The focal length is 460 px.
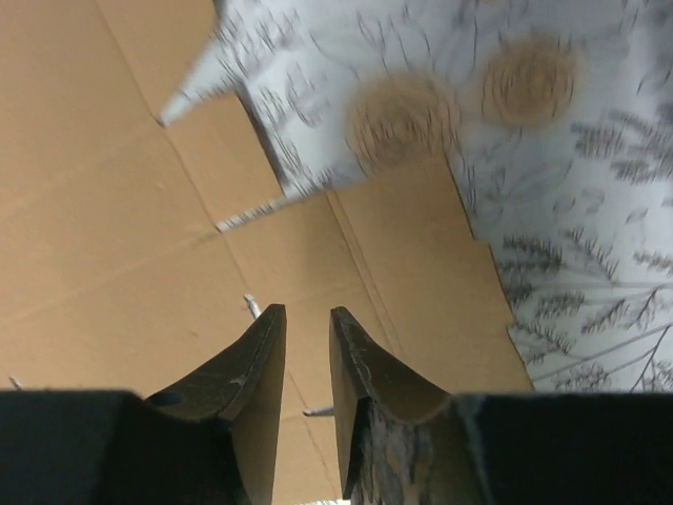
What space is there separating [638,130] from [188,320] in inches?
7.37

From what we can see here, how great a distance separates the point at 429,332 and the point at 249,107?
11.1cm

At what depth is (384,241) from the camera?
17.3 centimetres

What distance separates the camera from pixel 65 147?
0.196m

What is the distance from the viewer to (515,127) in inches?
5.94

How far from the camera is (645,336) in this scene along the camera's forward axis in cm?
16.1

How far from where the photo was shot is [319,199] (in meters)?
0.175

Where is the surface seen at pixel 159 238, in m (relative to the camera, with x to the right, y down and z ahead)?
(-0.079, -0.006, 0.198)

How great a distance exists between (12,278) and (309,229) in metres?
0.172

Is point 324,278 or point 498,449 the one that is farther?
point 324,278

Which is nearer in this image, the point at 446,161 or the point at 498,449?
the point at 498,449

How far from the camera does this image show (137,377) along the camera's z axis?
0.754 ft

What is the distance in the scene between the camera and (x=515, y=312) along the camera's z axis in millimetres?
170

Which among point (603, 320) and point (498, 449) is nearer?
point (498, 449)

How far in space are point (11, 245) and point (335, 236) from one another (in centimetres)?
17.4

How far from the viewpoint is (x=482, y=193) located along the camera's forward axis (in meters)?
0.160

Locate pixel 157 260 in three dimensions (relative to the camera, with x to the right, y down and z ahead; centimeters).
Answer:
(-8.2, 0.4, 20.3)
